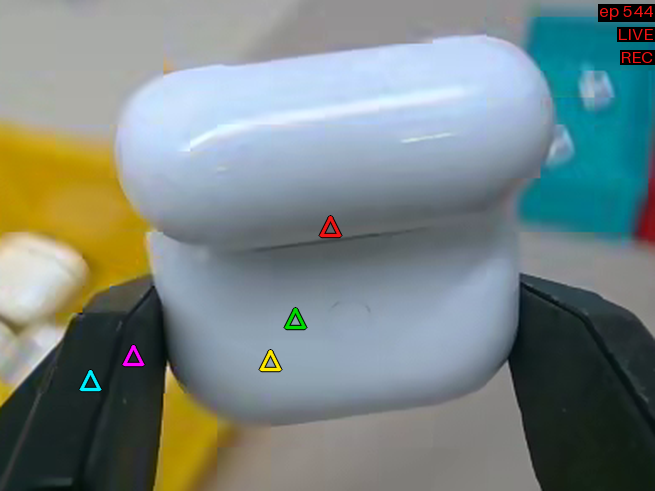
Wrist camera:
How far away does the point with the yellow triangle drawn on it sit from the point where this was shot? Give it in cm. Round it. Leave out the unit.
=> 9
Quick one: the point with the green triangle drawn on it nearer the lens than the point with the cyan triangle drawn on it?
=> No
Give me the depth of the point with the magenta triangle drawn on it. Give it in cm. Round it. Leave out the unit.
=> 8
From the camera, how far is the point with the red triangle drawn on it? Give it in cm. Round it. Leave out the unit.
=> 8
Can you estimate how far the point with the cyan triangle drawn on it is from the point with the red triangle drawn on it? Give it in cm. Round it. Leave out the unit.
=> 3
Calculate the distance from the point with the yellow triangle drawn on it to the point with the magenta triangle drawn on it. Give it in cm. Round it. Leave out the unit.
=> 2
